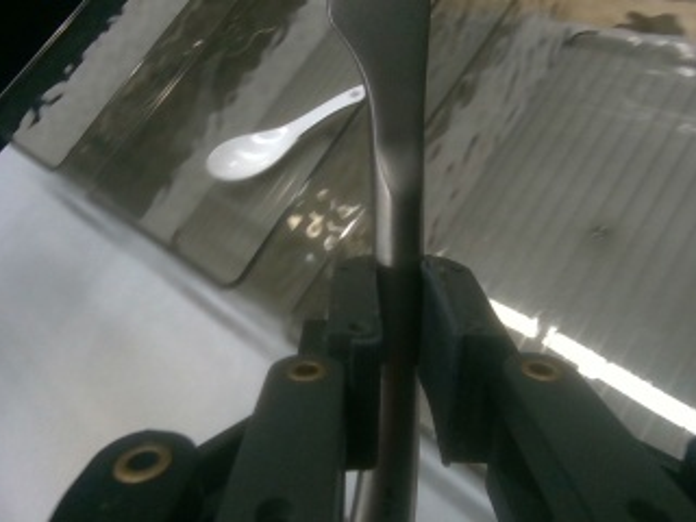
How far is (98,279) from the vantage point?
0.376 metres

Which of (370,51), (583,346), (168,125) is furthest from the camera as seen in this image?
(168,125)

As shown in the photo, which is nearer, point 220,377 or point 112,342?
point 220,377

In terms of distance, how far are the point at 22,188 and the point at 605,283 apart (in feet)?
1.719

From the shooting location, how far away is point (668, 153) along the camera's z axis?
24.2 cm

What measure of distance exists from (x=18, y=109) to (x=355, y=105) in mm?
303

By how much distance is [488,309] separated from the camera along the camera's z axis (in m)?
0.077

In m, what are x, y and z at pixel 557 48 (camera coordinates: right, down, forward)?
(0.133, -0.134, 0.296)

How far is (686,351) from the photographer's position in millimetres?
203

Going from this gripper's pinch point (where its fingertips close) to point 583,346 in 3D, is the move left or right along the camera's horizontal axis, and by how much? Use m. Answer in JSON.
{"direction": "right", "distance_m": 0.100}

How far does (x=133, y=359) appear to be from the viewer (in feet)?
1.072

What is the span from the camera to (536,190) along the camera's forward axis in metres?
0.262

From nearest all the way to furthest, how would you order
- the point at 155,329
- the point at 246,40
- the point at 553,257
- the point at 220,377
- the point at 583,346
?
1. the point at 583,346
2. the point at 553,257
3. the point at 220,377
4. the point at 155,329
5. the point at 246,40

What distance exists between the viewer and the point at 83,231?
410 millimetres

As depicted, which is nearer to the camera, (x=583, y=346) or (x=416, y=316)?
(x=416, y=316)

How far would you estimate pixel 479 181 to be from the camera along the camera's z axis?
0.910 ft

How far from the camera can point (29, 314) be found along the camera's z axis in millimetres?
391

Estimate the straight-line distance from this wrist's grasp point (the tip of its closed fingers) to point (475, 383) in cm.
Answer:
4.4

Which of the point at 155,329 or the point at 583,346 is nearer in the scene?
the point at 583,346

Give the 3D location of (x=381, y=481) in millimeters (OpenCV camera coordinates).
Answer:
(7, 44, 93)

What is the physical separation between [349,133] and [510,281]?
0.523ft

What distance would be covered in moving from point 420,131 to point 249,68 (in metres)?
0.362

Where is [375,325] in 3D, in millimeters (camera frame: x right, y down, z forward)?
(4, 10, 72)

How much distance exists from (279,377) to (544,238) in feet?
0.714

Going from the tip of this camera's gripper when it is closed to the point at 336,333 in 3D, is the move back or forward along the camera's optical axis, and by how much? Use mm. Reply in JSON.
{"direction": "back", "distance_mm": 41}

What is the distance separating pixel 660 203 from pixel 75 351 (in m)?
0.391

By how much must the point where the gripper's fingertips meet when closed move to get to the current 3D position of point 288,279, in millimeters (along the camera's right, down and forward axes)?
(-49, 5, 190)
